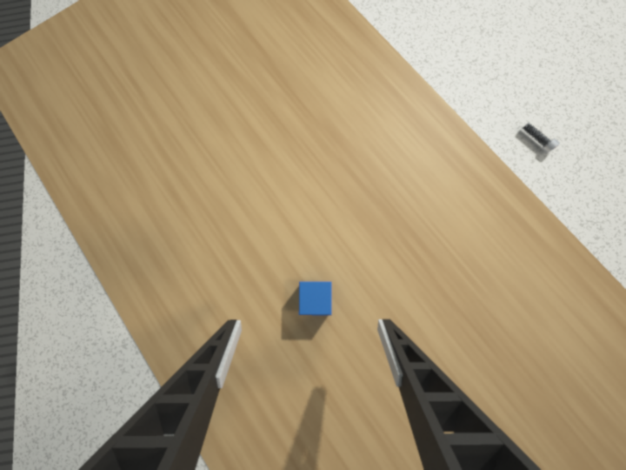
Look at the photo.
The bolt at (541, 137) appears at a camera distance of 7.4 inches.
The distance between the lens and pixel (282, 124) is 8.0 inches.
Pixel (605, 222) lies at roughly 7.2 inches from the camera.
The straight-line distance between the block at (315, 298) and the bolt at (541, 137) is 7.5 inches.
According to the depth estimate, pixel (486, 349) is 6.7 inches from the camera.
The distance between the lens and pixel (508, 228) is 7.3 inches.
